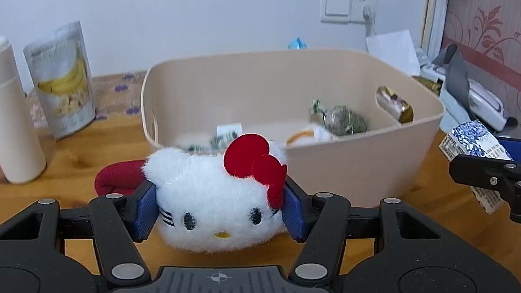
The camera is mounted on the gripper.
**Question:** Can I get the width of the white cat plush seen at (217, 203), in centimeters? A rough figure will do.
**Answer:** Approx. 5 centimeters.

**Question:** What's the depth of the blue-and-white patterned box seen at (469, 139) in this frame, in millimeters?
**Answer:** Approx. 157 millimeters.

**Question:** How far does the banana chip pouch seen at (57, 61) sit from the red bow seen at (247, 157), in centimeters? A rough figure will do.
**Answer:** Approx. 38 centimeters.

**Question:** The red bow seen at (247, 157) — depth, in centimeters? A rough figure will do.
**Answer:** Approx. 13 centimeters.

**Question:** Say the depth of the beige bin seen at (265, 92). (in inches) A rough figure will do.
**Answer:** Approx. 16 inches.

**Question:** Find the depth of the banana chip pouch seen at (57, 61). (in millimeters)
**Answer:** Approx. 405 millimeters.

